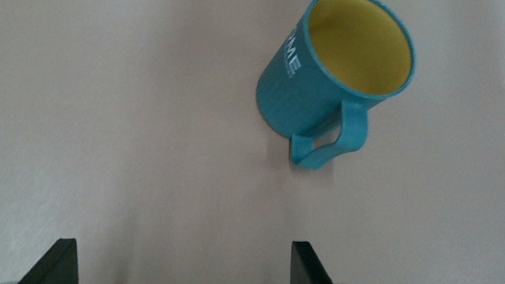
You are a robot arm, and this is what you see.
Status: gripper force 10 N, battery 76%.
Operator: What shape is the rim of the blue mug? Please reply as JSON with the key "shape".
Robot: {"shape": "round"}
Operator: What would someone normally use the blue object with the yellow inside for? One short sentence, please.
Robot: It is normally used for drinking beverages such as coffee or tea.
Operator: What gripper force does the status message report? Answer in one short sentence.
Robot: The reported gripper force is 10 N.
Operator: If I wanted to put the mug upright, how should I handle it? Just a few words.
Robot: Grip it firmly and tilt gently.
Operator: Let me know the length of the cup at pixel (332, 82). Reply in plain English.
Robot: At its longest, the cup at pixel (332, 82) measures roughly 11.7 cm.
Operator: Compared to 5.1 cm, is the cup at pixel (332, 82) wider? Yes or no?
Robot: yes
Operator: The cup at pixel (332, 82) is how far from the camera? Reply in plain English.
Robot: The z-distance from the camera to the cup at pixel (332, 82) is 21.5 cm.
